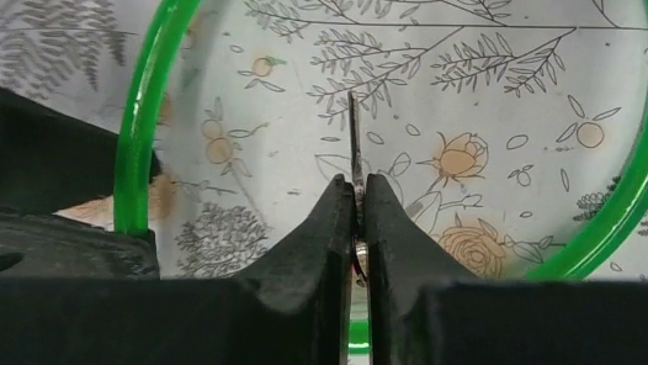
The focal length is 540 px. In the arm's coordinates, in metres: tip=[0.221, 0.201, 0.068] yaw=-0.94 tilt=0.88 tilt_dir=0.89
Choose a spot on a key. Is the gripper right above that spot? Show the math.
Key: at (352, 143)
Spot straight below the gripper: (409, 162)
Offset right in the picture ~ -0.022 m
Offset up in the picture ~ 0.007 m
Picture right, in the arm's axes = (cos(yaw), sin(yaw)) = (cos(-0.94), sin(-0.94)) = (0.590, -0.808)
Picture up, in the arm's axes = (-sin(yaw), cos(yaw)) = (0.808, 0.590)
Move = offset right * picture right + offset up * picture up = -0.022 * (0.590, -0.808) + 0.007 * (0.808, 0.590) = (-0.007, 0.022) m
Target = tip + move = (0.221, 0.201) + (-0.007, 0.022) = (0.214, 0.223) m
Length of the move = sqrt((-0.007)**2 + 0.022**2) = 0.023 m
Lined up (within 0.02 m)? 0.023 >= 0.02, so no
